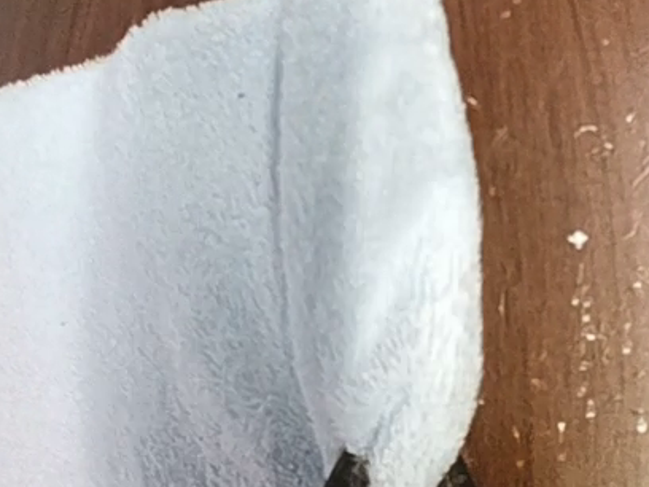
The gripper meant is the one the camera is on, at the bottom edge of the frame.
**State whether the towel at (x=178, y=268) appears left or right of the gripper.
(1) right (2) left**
(2) left

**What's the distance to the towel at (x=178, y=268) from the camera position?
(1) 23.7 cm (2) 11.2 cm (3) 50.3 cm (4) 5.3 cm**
(2) 11.2 cm

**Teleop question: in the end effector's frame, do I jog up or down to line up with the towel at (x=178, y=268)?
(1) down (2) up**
(2) up

